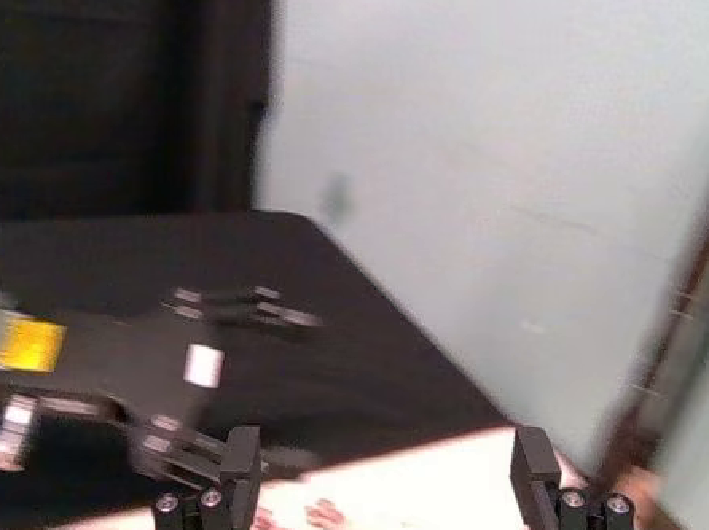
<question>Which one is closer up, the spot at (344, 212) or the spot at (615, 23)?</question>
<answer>The spot at (615, 23)</answer>
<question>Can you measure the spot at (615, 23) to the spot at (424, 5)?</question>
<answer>29 centimeters</answer>
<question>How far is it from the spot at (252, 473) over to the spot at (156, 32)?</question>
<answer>78 centimeters</answer>
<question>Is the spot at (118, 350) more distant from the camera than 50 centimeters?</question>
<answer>No</answer>
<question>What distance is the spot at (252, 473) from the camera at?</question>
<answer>15 centimeters</answer>
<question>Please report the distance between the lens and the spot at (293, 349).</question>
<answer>55 centimeters</answer>
